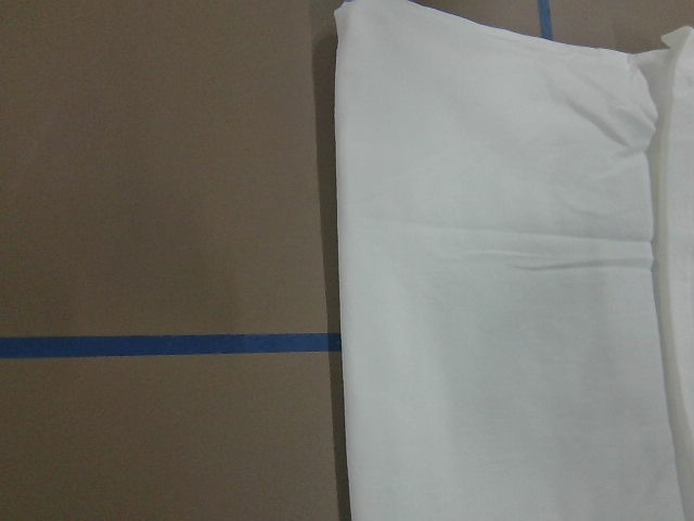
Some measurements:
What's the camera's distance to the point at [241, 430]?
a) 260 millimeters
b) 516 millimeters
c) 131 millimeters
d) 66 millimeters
a) 260 millimeters
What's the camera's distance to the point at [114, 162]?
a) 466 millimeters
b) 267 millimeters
b) 267 millimeters
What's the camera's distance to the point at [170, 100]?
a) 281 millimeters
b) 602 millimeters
a) 281 millimeters
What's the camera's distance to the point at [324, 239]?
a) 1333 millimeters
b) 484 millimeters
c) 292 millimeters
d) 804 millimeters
c) 292 millimeters
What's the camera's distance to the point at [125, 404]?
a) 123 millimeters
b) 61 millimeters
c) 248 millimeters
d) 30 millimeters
c) 248 millimeters
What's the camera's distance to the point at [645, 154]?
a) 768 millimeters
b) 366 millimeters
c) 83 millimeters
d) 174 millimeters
b) 366 millimeters
